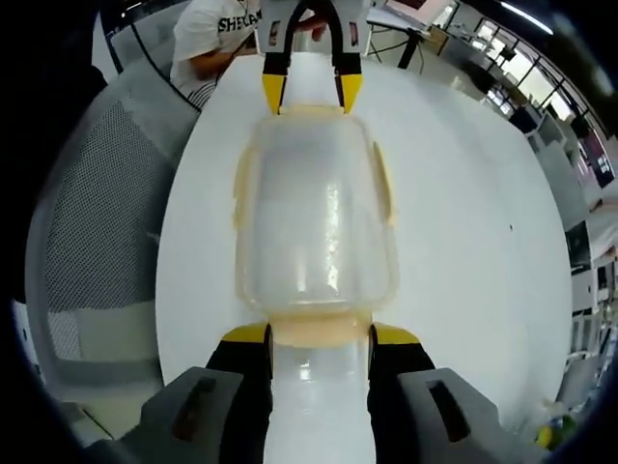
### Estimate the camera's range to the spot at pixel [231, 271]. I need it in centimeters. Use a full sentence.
From where the picture was taken, the spot at pixel [231, 271] is about 20.5 centimeters away.

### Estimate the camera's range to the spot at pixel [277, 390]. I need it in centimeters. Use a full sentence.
From where the picture was taken, the spot at pixel [277, 390] is about 17.1 centimeters away.

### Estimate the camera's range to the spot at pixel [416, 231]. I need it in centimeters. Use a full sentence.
From where the picture was taken, the spot at pixel [416, 231] is about 24.4 centimeters away.

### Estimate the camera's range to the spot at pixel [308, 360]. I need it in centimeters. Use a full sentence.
From where the picture was taken, the spot at pixel [308, 360] is about 18.6 centimeters away.

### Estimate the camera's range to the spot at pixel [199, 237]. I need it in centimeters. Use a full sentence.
From where the picture was taken, the spot at pixel [199, 237] is about 21.2 centimeters away.

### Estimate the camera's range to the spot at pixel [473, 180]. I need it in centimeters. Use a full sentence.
From where the picture was taken, the spot at pixel [473, 180] is about 29.6 centimeters away.

